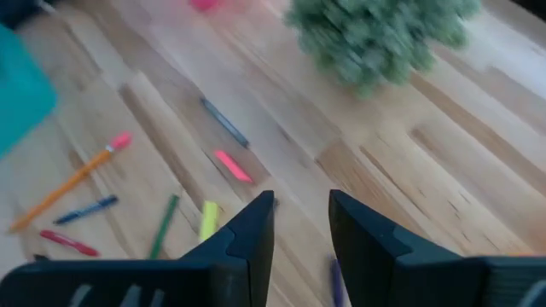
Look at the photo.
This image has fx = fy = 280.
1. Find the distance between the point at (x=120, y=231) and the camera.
32 centimetres from the camera.
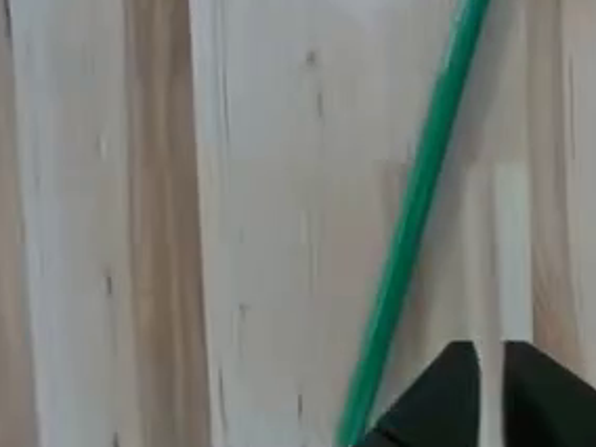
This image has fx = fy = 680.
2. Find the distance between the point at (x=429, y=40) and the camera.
18 centimetres from the camera.
